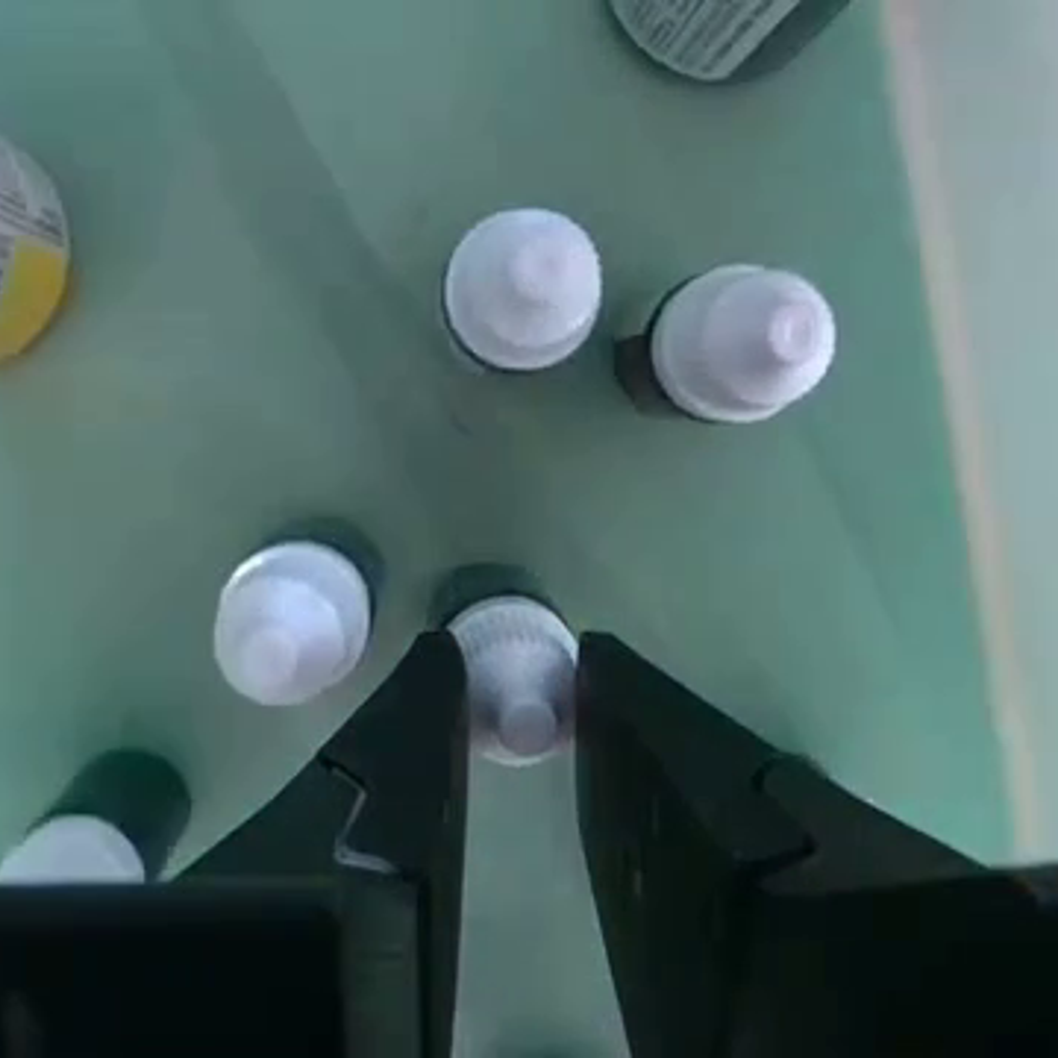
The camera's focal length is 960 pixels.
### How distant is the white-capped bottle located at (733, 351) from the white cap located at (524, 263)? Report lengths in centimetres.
It comes to 2.4 centimeters.

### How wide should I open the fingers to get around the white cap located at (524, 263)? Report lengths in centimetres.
My estimate is 1.7 centimeters.

